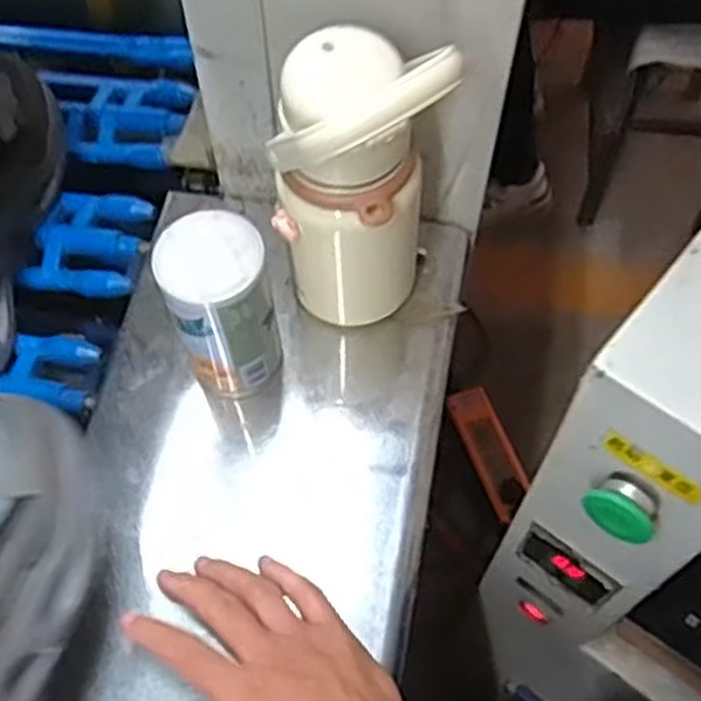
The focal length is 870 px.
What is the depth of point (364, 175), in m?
0.492
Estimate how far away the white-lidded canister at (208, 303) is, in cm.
55.6
